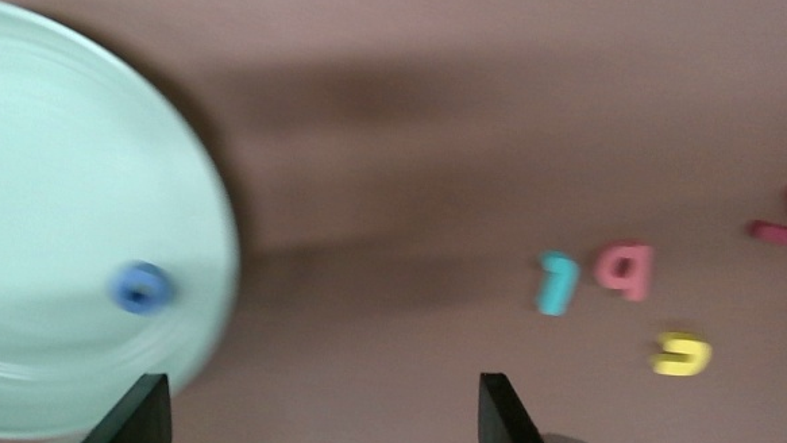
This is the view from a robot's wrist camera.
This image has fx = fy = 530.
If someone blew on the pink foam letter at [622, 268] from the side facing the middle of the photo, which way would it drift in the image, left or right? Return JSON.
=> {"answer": "right"}
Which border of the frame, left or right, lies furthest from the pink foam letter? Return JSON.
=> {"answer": "left"}
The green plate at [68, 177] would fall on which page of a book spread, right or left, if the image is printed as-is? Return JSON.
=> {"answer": "left"}
